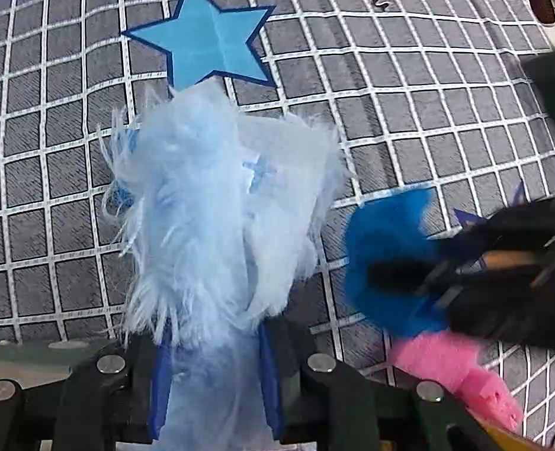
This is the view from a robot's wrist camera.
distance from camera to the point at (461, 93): 307 mm.
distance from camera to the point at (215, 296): 89 mm.
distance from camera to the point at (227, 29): 275 mm.
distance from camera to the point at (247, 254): 92 mm.
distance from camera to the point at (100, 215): 235 mm.
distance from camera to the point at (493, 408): 220 mm.
